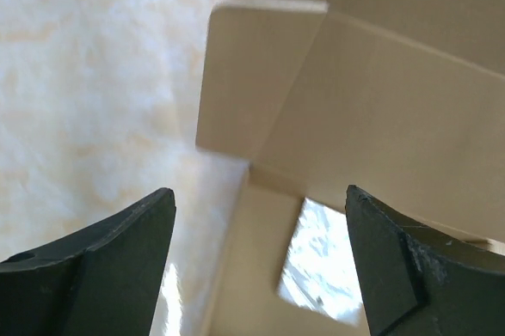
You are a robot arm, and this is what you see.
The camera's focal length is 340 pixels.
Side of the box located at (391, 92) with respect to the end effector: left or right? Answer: Right.
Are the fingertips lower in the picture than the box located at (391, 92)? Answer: Yes.
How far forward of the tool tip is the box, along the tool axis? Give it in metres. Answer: 0.078 metres.
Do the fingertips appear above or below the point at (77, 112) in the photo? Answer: Below.
